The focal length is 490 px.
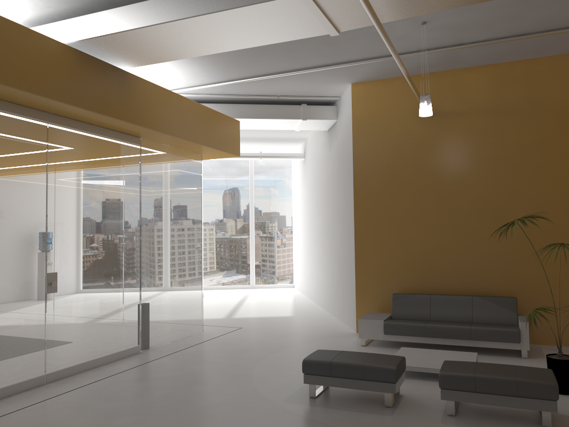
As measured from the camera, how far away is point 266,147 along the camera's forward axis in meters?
15.3

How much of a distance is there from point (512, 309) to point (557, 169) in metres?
2.28

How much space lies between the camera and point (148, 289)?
25.2 ft

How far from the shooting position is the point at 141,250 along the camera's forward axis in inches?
298

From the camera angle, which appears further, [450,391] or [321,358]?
[321,358]

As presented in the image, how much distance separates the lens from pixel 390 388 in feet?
16.1

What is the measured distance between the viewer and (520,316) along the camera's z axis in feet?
24.1

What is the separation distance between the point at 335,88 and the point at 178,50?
12.8 feet

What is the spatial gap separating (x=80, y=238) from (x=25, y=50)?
242cm

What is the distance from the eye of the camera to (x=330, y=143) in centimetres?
1078

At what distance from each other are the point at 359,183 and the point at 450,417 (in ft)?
16.1

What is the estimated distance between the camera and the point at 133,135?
7445 millimetres

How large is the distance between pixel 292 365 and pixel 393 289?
272cm

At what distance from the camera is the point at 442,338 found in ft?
23.7

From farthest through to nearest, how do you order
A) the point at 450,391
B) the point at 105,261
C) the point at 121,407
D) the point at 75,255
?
1. the point at 105,261
2. the point at 75,255
3. the point at 121,407
4. the point at 450,391

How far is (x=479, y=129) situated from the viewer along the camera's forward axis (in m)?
8.10

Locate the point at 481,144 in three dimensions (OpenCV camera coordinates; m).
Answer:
(3.23, -1.13, 8.08)

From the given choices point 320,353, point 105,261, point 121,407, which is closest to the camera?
point 121,407

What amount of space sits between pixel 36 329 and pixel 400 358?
166 inches

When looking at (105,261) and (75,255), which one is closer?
(75,255)

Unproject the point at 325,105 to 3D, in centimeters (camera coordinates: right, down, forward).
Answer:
(84, -221, 1011)

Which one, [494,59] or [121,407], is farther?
[494,59]

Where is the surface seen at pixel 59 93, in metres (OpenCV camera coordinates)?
(-2.56, -1.37, 5.60)
